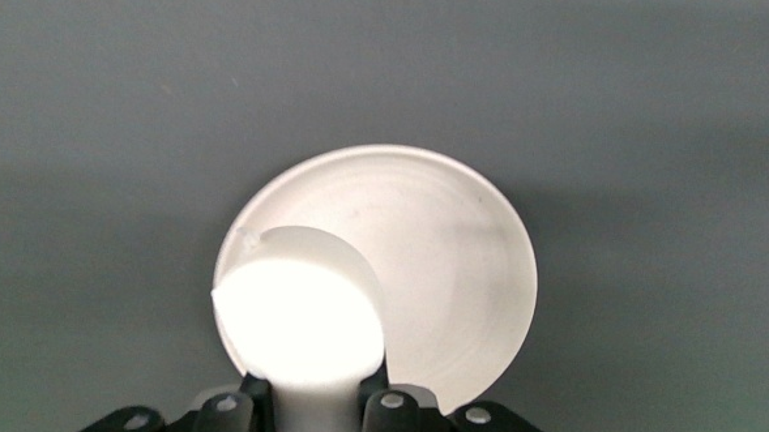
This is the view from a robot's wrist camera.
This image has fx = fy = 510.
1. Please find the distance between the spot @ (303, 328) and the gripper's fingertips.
49 mm
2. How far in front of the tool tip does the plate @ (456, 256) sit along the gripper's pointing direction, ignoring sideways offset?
166 mm
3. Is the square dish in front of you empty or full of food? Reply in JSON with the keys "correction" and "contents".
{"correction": "The dish is round, not square.", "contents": "No food is visible in it, though part of it is hidden from view."}
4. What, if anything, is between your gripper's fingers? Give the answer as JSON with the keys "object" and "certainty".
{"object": "a smooth, rounded white thing, so brightly lit that its detail is washed out", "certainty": "It sits between the fingers and seems to be held, but what it is can't be made out."}
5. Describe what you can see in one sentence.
A round, whitish dish sits on a plain grey surface, partly hidden by a very bright, rounded white object between the black fingers of the gripper.
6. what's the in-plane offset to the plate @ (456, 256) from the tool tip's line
76 mm right, then 8 mm up
